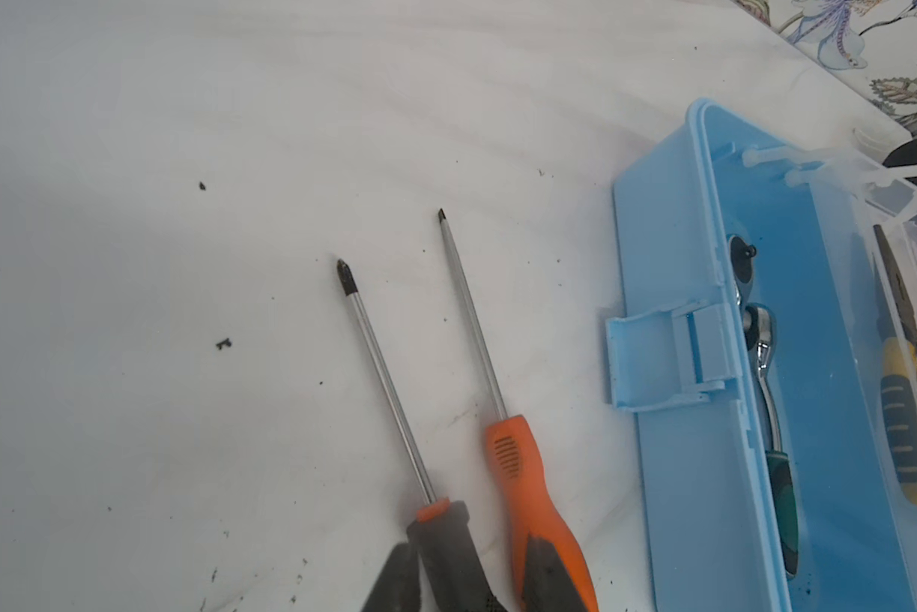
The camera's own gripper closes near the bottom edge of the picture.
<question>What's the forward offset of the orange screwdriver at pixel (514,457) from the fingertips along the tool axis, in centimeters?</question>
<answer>The orange screwdriver at pixel (514,457): 9.9 cm.</answer>
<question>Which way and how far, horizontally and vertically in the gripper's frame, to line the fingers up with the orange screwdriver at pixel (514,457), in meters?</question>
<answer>You'd move 0.019 m right and 0.070 m down.</answer>
